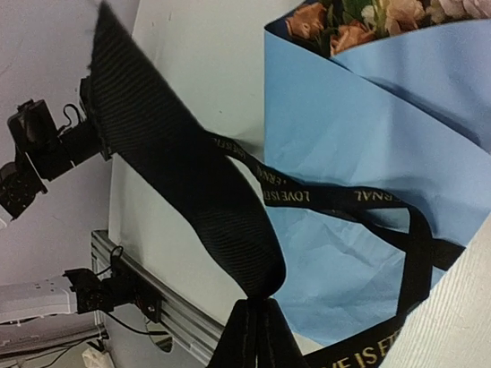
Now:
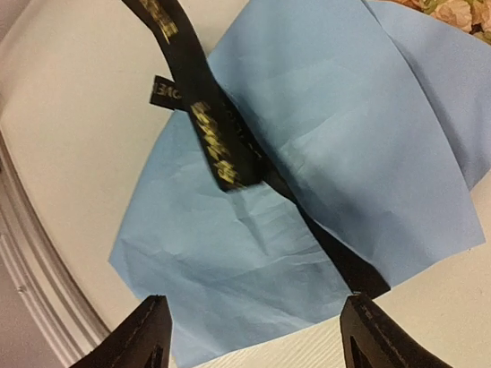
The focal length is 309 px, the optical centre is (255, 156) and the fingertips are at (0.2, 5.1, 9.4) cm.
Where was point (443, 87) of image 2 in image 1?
[424, 86]
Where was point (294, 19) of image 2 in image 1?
[299, 102]
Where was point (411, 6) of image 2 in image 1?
[364, 42]
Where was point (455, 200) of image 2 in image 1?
[477, 162]
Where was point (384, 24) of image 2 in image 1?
[356, 70]
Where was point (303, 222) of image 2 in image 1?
[379, 237]
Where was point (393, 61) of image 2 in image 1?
[379, 97]
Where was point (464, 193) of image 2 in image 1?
[481, 153]
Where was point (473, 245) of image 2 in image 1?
out of view
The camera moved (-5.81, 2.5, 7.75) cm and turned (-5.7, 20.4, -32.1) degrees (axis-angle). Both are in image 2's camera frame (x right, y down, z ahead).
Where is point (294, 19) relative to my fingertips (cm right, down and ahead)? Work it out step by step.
Match in image 1: (299, 102)
Lens distortion: large, but it mostly cancels out here
Corrected for the turn = (299, 102) rotated by (5.7, -20.4, 32.1) degrees = (225, 73)
Shift in x = 225 − 294 = -69 px
Pixels from centre = 225 − 255 = -30 px
Depth = (focal length × move right − pixels from centre × move ahead) / shift = (309 × (-5.81) − (-30) × 7.75) / (-69) = (-1795.29 − (-232.5)) / (-69) = -1562.79 / (-69) = 22.6 cm
Right of the camera ≈ 3.1 cm
Down from the camera ≈ -10.8 cm
From the fingertips = (right, down, depth) − fingertips = (3.1, -10.8, 22.6) − (0.2, 5.1, 9.4) = (2.9, -15.9, 13.2) cm
Between the fingers? no
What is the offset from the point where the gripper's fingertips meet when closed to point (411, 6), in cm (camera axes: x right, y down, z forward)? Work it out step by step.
Match in image 1: (364, 42)
Lens distortion: too large to triangulate
Depth by eye ≈ 18.6 cm
Right of the camera ≈ 11.3 cm
Down from the camera ≈ -10.8 cm
From the fingertips = (right, down, depth) − fingertips = (11.3, -10.8, 18.6) − (0.2, 5.1, 9.4) = (11.1, -15.9, 9.2) cm
Between the fingers? no
